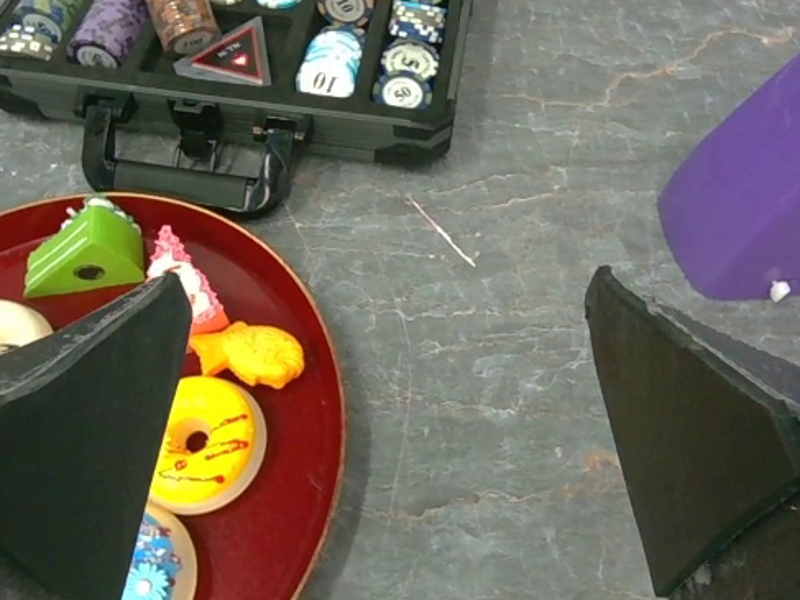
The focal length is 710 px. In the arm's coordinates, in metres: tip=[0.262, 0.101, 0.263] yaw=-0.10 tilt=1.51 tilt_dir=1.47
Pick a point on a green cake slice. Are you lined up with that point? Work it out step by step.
Green cake slice: at (91, 257)
Going straight down, the gripper lands at: (383, 536)
Error right in the image ≈ -0.170 m
Error up in the image ≈ 0.141 m
Image right, in the arm's axes = (cos(yaw), sin(yaw)) = (cos(-0.10), sin(-0.10)) = (0.995, -0.100)
Image up, in the arm's axes = (-sin(yaw), cos(yaw)) = (0.100, 0.995)
Move = error right × image right + error up × image up = -0.170 × (0.995, -0.100) + 0.141 × (0.100, 0.995) = (-0.155, 0.157) m
Goal = tip + move = (0.262, 0.101) + (-0.155, 0.157) = (0.107, 0.258) m
Length of the move = √((-0.155)² + 0.157²) = 0.221 m
Lined up (within 0.02 m)? 0.221 ≥ 0.02, so no
